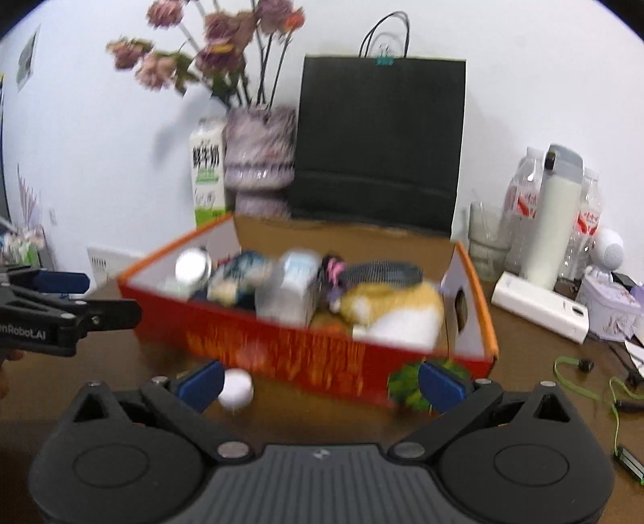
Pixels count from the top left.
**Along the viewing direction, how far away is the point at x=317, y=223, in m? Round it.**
~0.40 m

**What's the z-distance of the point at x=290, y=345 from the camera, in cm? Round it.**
~20 cm

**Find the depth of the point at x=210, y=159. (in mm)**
~498 mm

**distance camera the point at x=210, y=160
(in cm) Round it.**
~50 cm

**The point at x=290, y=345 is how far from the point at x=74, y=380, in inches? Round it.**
~9 in

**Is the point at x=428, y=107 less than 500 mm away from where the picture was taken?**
yes

